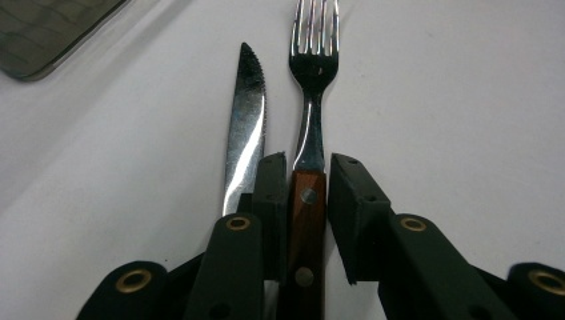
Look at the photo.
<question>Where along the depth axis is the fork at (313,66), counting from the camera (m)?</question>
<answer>0.138m.</answer>
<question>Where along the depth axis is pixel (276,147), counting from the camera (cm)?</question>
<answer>12.3cm.</answer>
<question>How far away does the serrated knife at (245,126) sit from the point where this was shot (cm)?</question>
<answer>12.5cm.</answer>
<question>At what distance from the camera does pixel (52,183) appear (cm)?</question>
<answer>11.2cm.</answer>
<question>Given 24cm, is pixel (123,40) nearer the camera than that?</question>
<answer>Yes.</answer>
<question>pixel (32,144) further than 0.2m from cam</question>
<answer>No.</answer>
